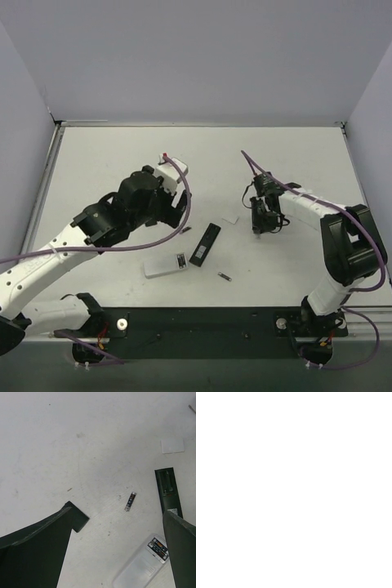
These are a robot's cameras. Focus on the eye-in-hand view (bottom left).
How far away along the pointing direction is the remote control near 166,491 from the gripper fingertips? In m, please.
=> ~0.157 m
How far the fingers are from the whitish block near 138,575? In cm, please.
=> ~25.9 cm
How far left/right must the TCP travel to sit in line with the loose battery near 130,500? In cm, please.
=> right 1.7 cm
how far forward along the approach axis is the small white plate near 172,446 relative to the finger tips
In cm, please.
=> ~24.8 cm
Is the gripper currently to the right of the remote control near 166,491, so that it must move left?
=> no
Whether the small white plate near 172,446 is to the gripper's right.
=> yes
